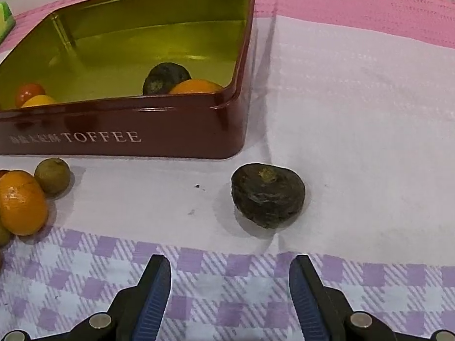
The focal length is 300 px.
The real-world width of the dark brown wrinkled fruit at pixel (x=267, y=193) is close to 3.6 cm.
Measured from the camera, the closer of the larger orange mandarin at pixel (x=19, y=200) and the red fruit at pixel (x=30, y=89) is the larger orange mandarin.
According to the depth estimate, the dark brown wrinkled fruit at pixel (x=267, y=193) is 14.1 cm from the camera.
